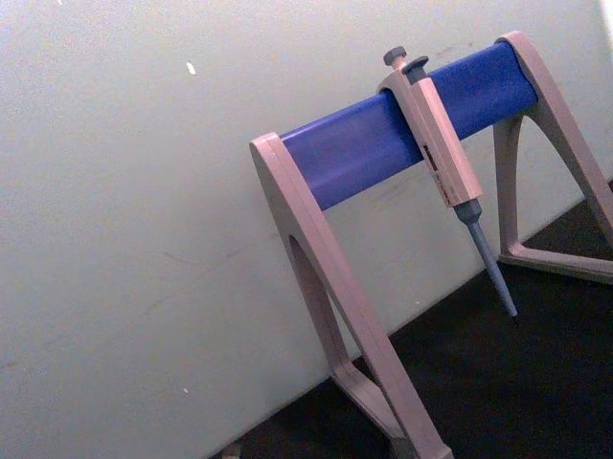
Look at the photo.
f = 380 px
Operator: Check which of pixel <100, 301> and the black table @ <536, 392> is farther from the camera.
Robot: pixel <100, 301>
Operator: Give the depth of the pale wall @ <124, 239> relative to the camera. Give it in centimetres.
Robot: 33.9 cm
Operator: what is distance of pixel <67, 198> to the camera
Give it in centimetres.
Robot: 31.7 cm
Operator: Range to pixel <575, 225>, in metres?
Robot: 0.395 m
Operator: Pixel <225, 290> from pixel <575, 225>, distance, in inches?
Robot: 14.6 in
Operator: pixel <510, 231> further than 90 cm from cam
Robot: no
